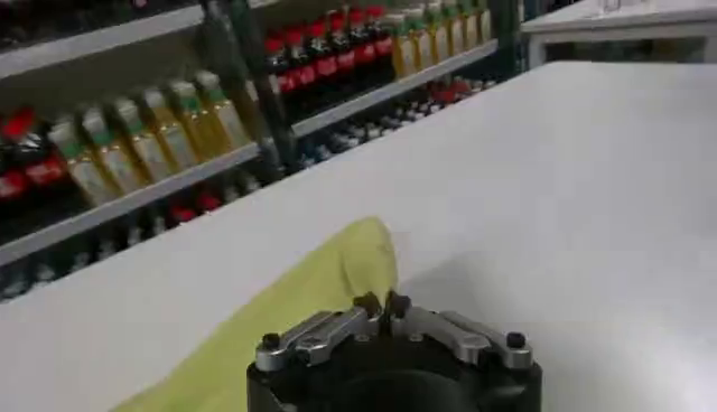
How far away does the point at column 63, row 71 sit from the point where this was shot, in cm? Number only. 100.7
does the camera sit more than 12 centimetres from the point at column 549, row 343 yes
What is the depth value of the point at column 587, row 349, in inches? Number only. 9.5
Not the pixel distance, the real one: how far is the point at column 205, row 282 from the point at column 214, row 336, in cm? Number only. 9.5
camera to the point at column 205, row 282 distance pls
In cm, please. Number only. 40.9
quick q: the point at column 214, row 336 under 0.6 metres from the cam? yes
